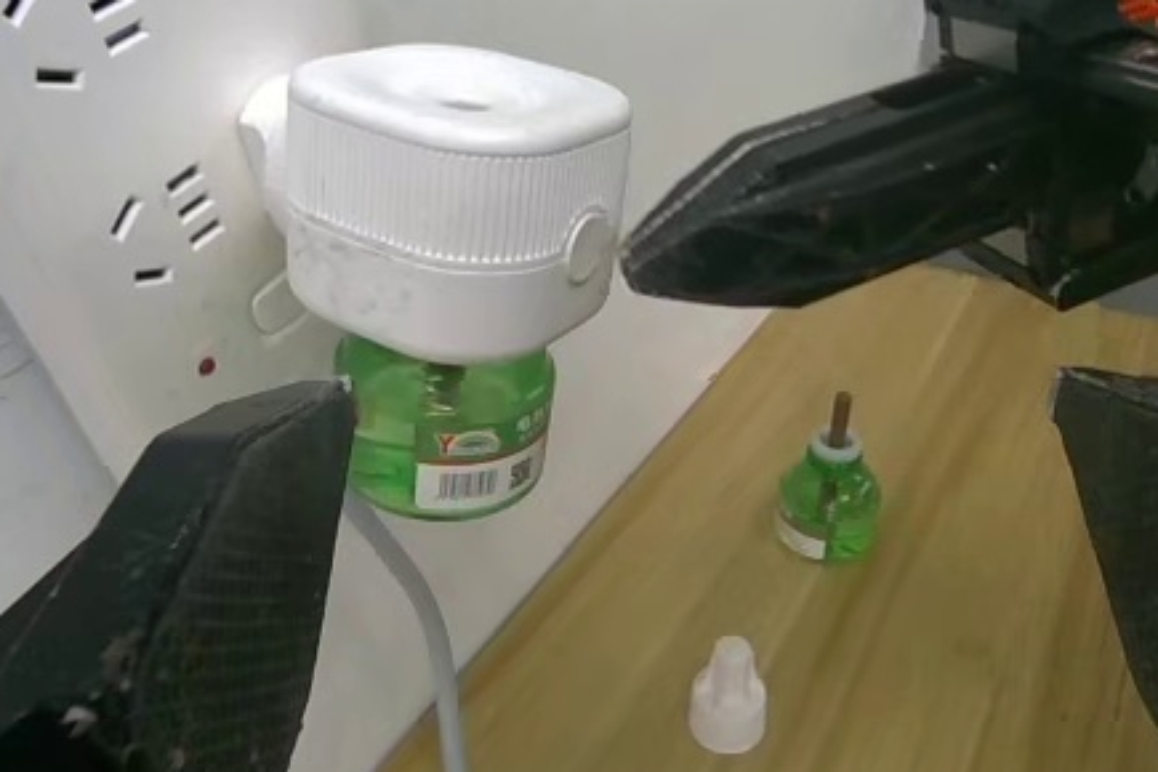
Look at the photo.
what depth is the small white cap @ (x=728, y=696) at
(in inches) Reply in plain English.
The small white cap @ (x=728, y=696) lies at roughly 14.2 in from the camera.
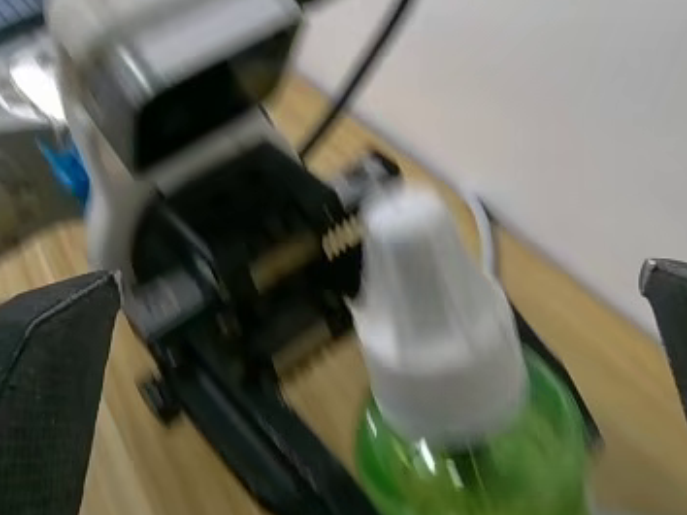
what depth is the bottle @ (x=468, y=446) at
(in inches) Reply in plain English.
The bottle @ (x=468, y=446) lies at roughly 5.6 in from the camera.
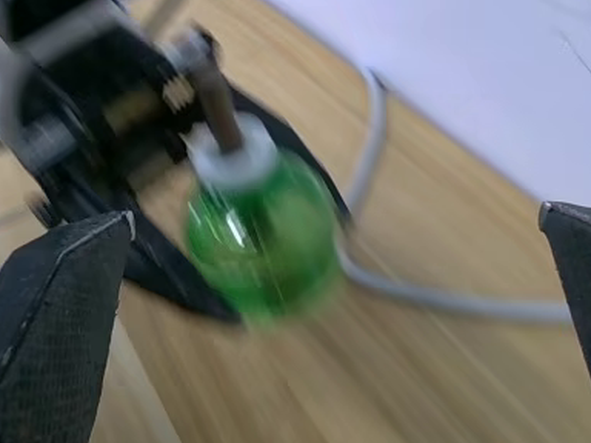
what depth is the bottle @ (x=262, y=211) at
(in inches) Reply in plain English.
The bottle @ (x=262, y=211) lies at roughly 6.4 in from the camera.
